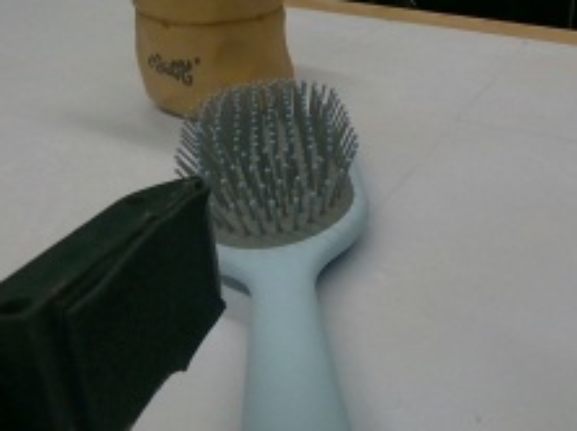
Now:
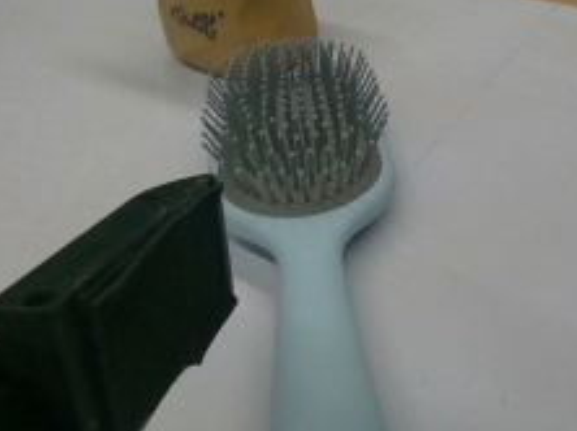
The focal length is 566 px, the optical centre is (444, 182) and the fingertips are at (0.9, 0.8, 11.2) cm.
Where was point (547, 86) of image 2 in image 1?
[518, 116]
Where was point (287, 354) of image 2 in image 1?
[258, 380]
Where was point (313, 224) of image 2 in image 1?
[285, 253]
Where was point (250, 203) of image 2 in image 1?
[224, 237]
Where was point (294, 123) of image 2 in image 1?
[265, 156]
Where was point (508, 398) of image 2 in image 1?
[482, 416]
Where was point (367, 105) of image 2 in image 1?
[338, 137]
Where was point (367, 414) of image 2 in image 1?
out of view
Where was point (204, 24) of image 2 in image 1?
[180, 71]
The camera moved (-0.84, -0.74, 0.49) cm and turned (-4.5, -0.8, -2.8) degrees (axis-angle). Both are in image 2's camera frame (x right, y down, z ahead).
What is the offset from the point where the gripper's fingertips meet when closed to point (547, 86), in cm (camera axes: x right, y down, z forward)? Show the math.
Match in image 1: (518, 116)
Lens distortion: small
Without the rotation = (518, 116) rotated by (4.5, 0.8, 2.8) degrees = (531, 74)
Disparity in x = 531 − 547 = -16 px
Pixels from centre = 531 − 444 = 87 px
Depth = (focal length × move right − pixels from centre × move ahead) / disparity = (566 × (-0.84) − 87 × 0.49) / (-16) = (-475.44 − 42.63) / (-16) = -518.07 / (-16) = 32.4 cm
Right of the camera = (x − centre x) × depth / focal length = (547 − 444) × 32.4 / 566 = 5.9 cm
Down from the camera = (y − centre y) × depth / focal length = (86 − 182) × 32.4 / 566 = -5.5 cm
From the fingertips = (right, down, depth) − fingertips = (5.9, -5.5, 32.4) − (0.9, 0.8, 11.2) = (5.0, -6.3, 21.2) cm
If I closed now, would that point be between the fingertips? no
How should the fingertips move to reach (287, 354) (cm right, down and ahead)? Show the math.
Match in image 1: (258, 380)
Lens distortion: small
Without the rotation = (258, 380) rotated by (4.5, 0.8, 2.8) degrees = (263, 322)
Disparity in y = 322 − 354 = -32 px
Pixels from centre = 322 − 182 = 140 px
Depth = (focal length × move down − pixels from centre × move ahead) / disparity = (566 × (-0.74) − 140 × 0.49) / (-32) = (-418.84 − 68.6) / (-32) = -487.44 / (-32) = 15.2 cm
Right of the camera = (x − centre x) × depth / focal length = (287 − 444) × 15.2 / 566 = -4.2 cm
Down from the camera = (y − centre y) × depth / focal length = (354 − 182) × 15.2 / 566 = 4.6 cm
From the fingertips = (right, down, depth) − fingertips = (-4.2, 4.6, 15.2) − (0.9, 0.8, 11.2) = (-5.1, 3.8, 4.0) cm
If I closed now, would that point be between the fingertips? no
